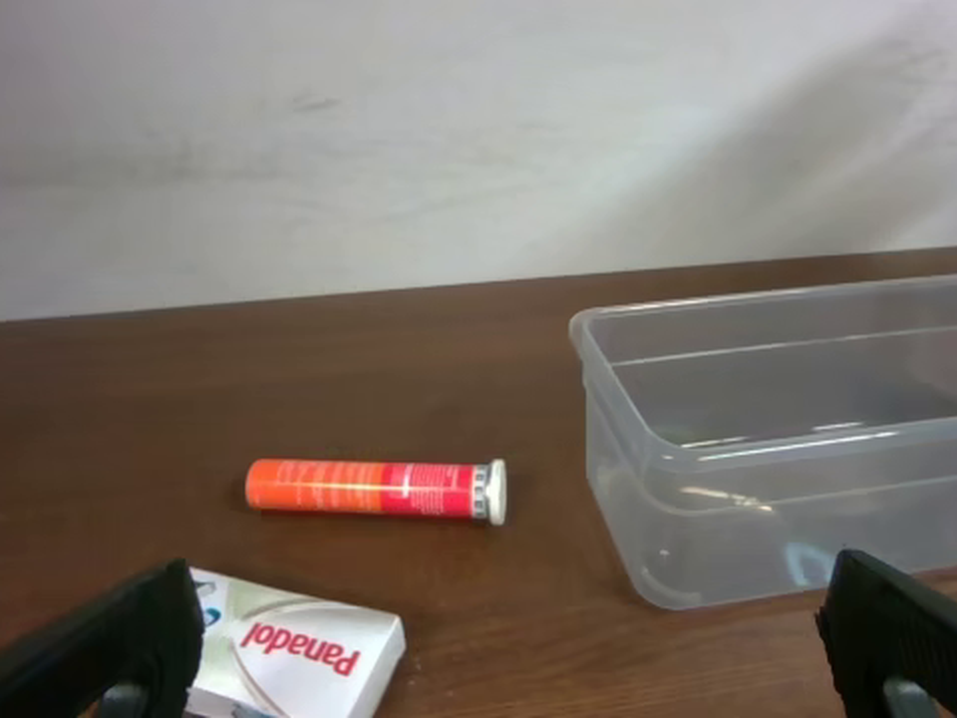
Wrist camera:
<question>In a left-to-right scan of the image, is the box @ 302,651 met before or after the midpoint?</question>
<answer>Before.</answer>
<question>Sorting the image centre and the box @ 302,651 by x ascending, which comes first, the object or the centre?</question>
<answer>The object.</answer>
